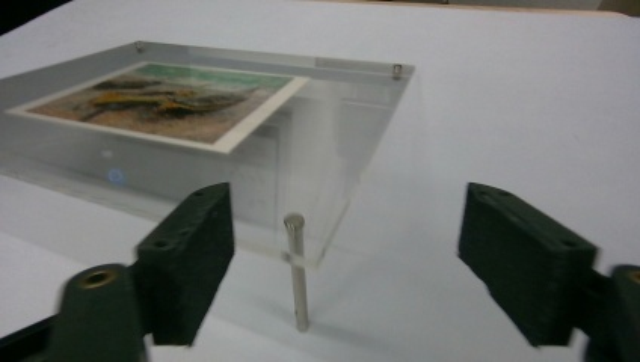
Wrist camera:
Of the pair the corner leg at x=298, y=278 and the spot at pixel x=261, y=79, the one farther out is the spot at pixel x=261, y=79.
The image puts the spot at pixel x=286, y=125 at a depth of 268 millimetres.
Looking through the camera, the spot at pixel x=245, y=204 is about 218 millimetres away.
